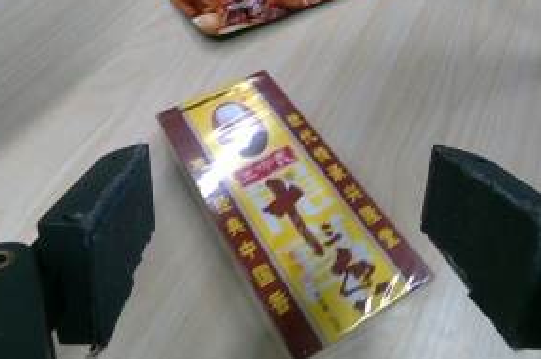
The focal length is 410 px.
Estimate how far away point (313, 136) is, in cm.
17.9
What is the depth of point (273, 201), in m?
0.161
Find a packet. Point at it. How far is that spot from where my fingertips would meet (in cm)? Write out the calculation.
Where the fingertips would meet: at (288, 173), depth ≈ 11.4 cm
Packet: at (330, 263), depth ≈ 14.6 cm
Forward = object depth - fingertip depth = 14.6 - 11.4 = 3.2 cm
Right of the fingertips ≈ 1.8 cm
Down from the fingertips ≈ 3.5 cm
Distance = sqrt(forward^2 + right^2 + down^2) = sqrt(3.2^2 + 1.8^2 + 3.5^2) = 5.1 cm
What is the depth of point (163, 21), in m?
0.264
